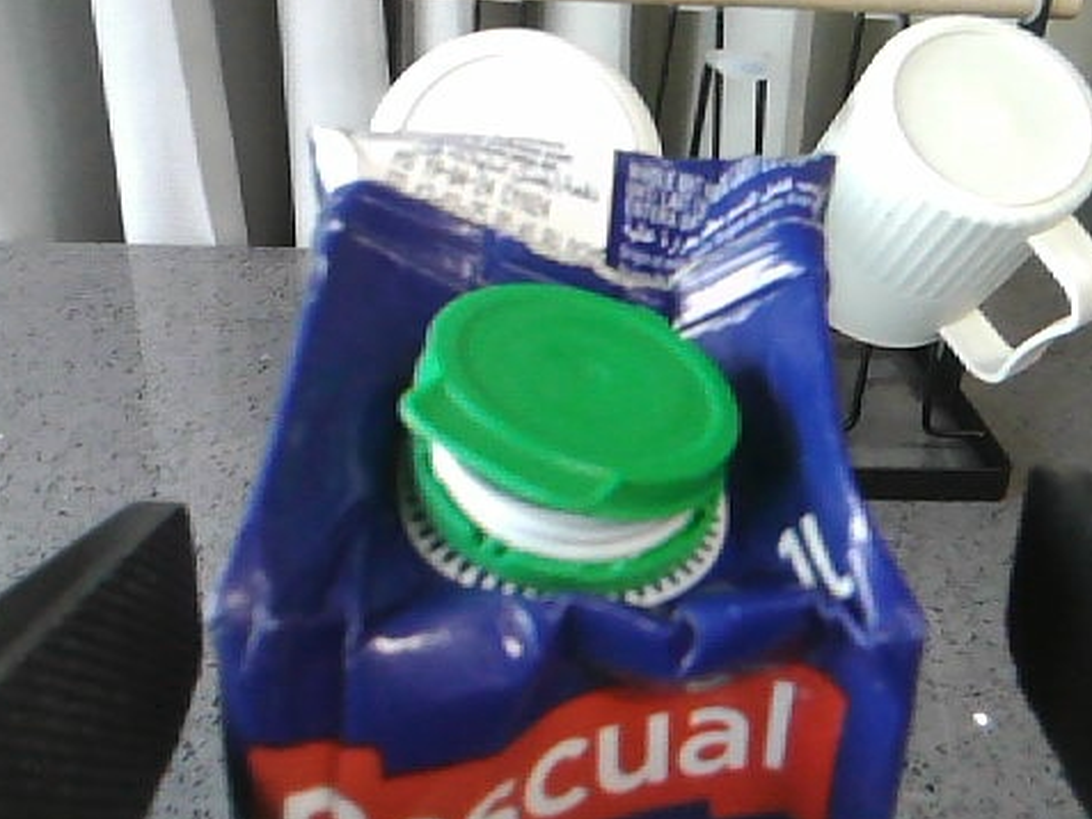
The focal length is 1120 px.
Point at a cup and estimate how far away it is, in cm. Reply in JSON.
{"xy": [964, 142], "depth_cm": 33.6}
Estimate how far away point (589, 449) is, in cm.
9.6
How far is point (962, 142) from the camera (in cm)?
33.6
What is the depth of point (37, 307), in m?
0.503
